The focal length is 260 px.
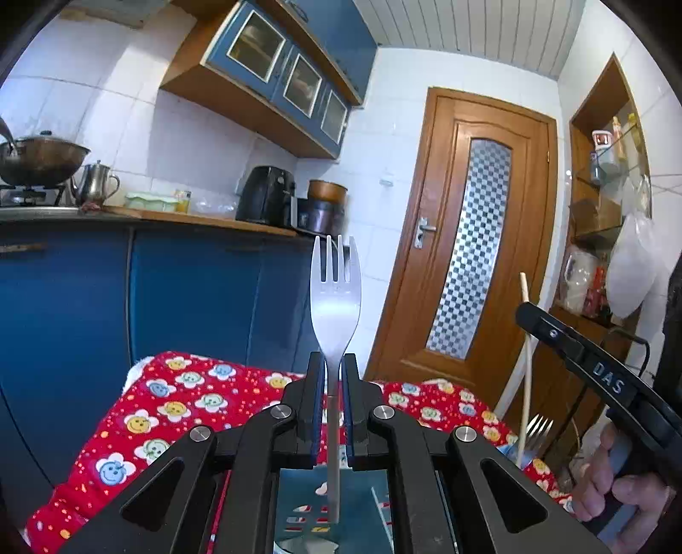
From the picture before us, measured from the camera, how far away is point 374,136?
56.07 inches

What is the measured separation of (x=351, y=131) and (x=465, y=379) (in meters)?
1.69

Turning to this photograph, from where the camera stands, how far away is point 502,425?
1.130 feet

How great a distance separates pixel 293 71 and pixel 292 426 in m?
1.32

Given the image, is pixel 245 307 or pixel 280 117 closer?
pixel 245 307

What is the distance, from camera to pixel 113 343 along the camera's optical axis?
424 mm

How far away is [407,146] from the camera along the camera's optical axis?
1356mm

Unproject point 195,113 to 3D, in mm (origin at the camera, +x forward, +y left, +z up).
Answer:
(838, 615, 787)

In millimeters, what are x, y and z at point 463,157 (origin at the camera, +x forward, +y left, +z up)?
(1239, -738, 769)

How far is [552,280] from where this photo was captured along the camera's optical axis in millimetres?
1072

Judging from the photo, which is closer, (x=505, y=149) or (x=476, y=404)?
(x=476, y=404)

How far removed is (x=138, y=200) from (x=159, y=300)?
48.1cm

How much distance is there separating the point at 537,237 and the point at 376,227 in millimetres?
953

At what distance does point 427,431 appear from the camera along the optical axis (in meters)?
0.07

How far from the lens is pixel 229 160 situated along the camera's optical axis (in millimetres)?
1132

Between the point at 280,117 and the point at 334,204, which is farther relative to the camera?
the point at 334,204

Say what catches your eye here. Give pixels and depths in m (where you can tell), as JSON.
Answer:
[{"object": "blue bin", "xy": [321, 513]}, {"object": "fork", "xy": [336, 298], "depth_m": 0.126}]

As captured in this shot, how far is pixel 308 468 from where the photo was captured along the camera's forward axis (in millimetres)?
67
